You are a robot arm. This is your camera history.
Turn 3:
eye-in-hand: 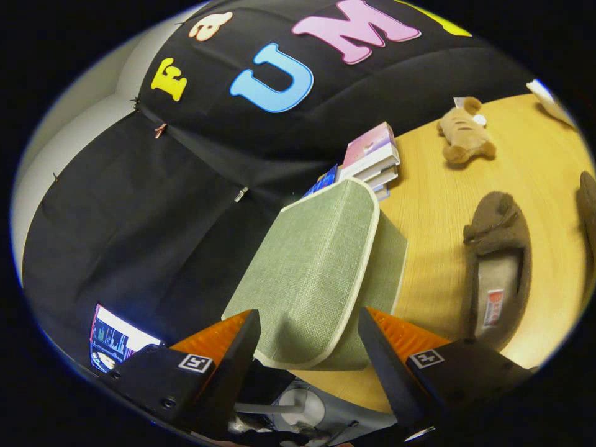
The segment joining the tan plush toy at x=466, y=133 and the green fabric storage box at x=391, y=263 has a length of 35 cm.
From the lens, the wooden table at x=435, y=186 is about 35 cm away.
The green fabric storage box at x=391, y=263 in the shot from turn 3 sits 28 cm from the camera.
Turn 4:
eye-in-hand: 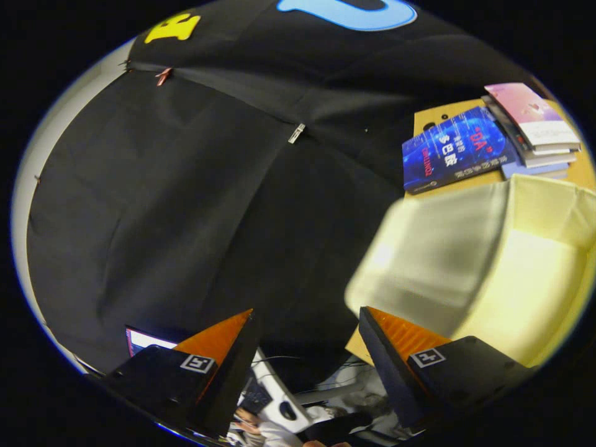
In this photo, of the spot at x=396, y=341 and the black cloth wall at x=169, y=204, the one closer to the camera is the spot at x=396, y=341.
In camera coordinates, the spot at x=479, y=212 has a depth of 28 cm.
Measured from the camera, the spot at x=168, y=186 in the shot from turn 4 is 59 cm away.
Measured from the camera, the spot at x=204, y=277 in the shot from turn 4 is 63 cm away.
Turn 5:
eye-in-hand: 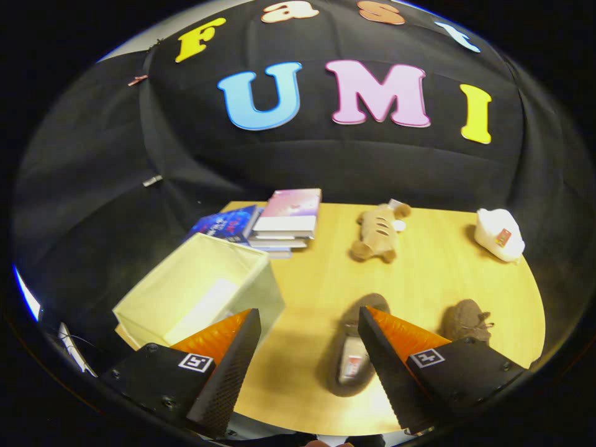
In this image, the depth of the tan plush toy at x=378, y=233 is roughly 48 cm.
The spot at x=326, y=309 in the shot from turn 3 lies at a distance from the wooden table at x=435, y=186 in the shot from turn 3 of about 37 cm.
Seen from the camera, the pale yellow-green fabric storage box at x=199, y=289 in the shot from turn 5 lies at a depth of 43 cm.
